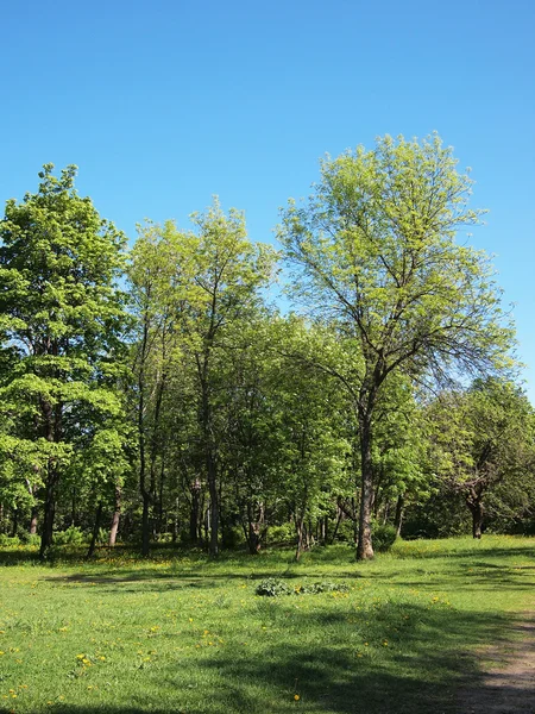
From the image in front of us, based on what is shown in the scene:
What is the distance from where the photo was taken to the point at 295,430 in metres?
27.3

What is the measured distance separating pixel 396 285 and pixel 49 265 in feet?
55.8

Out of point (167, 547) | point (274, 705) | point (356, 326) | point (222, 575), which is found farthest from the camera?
point (167, 547)

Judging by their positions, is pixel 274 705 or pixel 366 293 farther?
pixel 366 293

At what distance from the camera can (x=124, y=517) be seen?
6519 cm

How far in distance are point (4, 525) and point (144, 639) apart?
66995 mm

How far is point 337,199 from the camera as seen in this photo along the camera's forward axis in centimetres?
2616

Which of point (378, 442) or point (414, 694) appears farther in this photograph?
point (378, 442)

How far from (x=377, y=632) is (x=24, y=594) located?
11995mm

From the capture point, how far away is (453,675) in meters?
8.08

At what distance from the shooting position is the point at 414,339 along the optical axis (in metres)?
24.1

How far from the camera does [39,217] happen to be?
29578mm

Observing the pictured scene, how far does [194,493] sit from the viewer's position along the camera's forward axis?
4178cm

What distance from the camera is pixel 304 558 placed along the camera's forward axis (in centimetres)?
2756

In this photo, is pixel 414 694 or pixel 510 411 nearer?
pixel 414 694

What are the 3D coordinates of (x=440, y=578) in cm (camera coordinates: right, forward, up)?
(554, 1873, -711)

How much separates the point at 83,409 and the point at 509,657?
2614 cm

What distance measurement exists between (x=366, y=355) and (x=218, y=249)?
973 cm

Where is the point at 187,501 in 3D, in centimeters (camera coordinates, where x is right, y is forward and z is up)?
(-744, 5419, -1339)

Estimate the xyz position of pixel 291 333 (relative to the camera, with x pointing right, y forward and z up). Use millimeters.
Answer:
(1127, 27031, 1072)

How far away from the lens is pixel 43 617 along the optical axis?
12281 millimetres

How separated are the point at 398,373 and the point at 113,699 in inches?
910

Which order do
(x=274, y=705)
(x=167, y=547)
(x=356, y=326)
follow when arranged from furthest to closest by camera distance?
(x=167, y=547) → (x=356, y=326) → (x=274, y=705)
